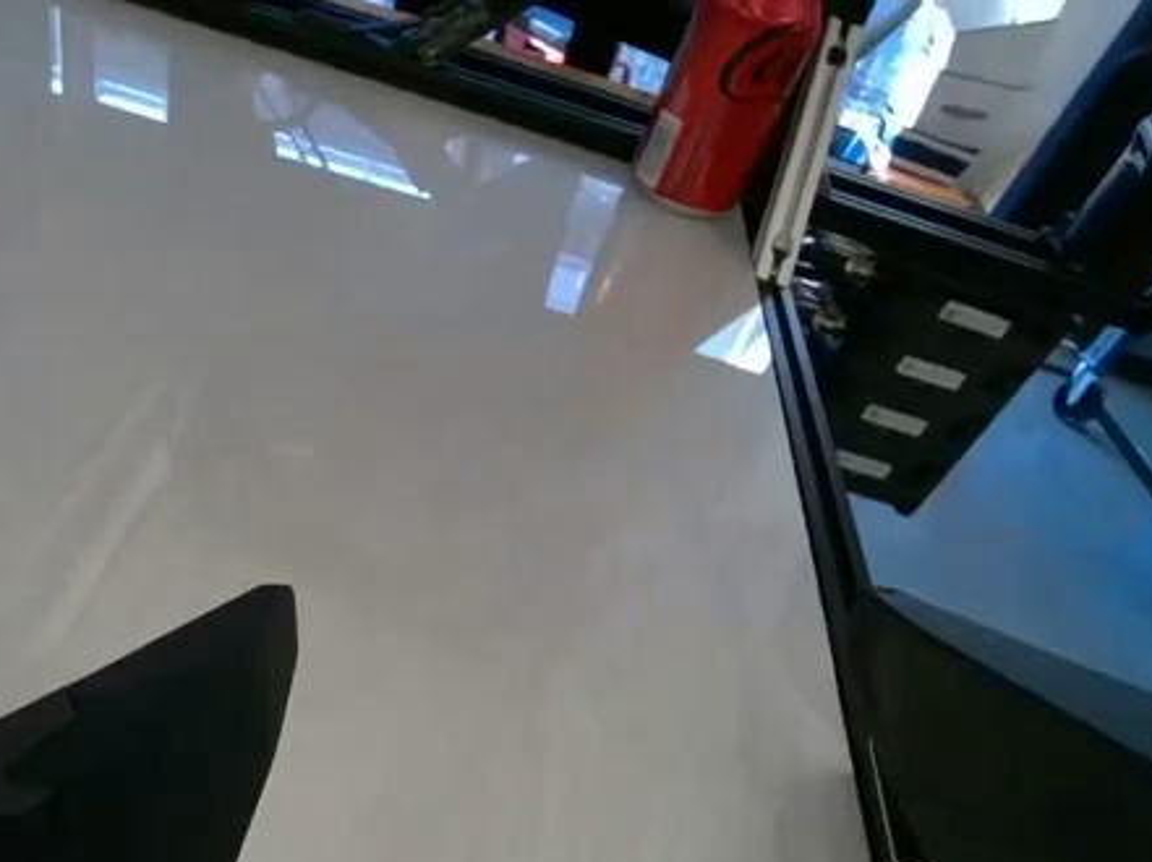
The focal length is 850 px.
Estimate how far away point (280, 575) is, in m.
0.228
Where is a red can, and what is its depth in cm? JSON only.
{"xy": [748, 48], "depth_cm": 43.2}
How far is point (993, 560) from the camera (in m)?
1.782
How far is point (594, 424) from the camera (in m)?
0.316
